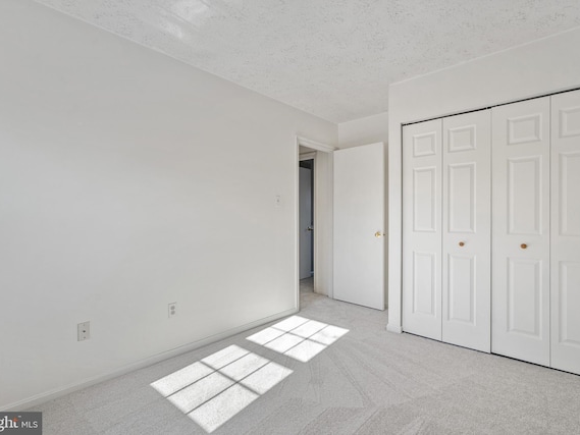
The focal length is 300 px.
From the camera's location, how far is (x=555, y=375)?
86.4 inches

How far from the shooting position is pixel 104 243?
7.35 feet

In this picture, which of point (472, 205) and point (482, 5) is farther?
point (472, 205)

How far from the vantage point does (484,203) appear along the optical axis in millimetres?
2611

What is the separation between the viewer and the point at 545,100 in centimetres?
232

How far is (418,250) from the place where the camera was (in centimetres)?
301

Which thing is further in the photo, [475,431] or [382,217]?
[382,217]

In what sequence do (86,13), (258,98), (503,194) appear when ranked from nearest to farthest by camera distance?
1. (86,13)
2. (503,194)
3. (258,98)

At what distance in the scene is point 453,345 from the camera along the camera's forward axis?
2.76m

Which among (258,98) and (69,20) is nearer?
(69,20)

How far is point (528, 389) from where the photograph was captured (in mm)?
2031

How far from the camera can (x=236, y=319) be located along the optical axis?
3113mm

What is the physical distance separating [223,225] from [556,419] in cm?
281

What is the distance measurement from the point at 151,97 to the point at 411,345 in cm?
317

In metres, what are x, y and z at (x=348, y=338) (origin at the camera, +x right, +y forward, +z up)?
(0.58, 2.94, -1.20)

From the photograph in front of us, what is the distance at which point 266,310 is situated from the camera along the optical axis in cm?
343

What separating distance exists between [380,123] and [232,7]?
263 centimetres

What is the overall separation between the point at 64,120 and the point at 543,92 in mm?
3545

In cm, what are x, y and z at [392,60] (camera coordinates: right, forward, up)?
(92, 264, 139)

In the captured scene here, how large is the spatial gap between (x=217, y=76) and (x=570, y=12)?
2781 millimetres

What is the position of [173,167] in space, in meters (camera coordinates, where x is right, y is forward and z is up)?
(-1.00, 2.63, 0.43)

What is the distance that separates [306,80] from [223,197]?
1447mm

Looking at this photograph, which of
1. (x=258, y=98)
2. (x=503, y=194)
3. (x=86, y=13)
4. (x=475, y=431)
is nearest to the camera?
(x=475, y=431)
